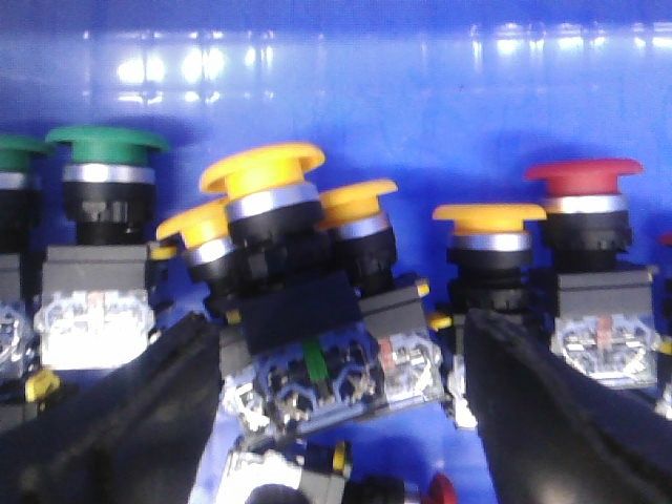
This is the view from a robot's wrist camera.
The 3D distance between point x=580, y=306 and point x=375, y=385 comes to 7.8 cm.
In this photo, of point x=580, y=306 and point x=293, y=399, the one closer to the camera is point x=293, y=399.
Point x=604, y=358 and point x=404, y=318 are 6.7 cm apart.
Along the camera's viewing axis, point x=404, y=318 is 16.8 cm out.
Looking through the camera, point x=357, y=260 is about 16.9 cm away.
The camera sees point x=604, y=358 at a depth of 17.2 cm.
